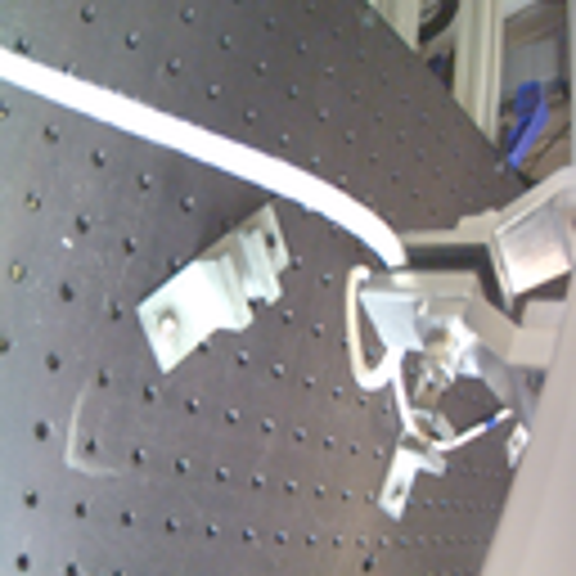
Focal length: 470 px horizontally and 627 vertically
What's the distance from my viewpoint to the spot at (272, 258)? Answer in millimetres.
265 mm

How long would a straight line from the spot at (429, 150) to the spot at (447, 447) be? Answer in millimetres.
186 mm

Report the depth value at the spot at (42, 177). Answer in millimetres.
192 mm

